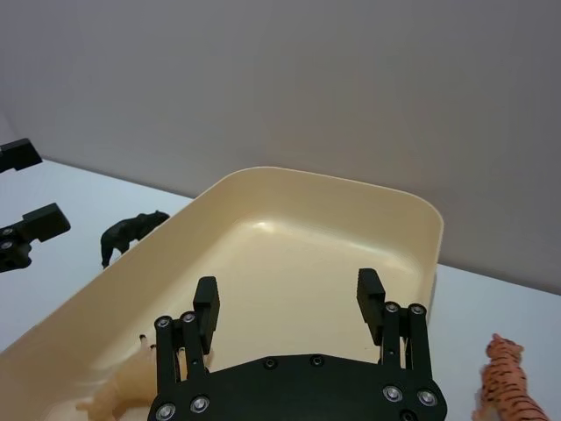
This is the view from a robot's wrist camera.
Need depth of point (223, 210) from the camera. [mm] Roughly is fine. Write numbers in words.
four hundred fifteen millimetres
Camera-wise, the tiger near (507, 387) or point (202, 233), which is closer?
the tiger near (507, 387)
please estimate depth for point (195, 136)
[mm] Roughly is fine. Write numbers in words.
four hundred sixty-two millimetres
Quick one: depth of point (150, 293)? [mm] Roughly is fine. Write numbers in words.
three hundred forty-two millimetres
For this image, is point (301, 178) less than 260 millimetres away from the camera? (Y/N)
N
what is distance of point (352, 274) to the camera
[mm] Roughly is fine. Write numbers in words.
three hundred seventy-three millimetres
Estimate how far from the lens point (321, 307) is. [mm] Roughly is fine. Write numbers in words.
three hundred forty-three millimetres
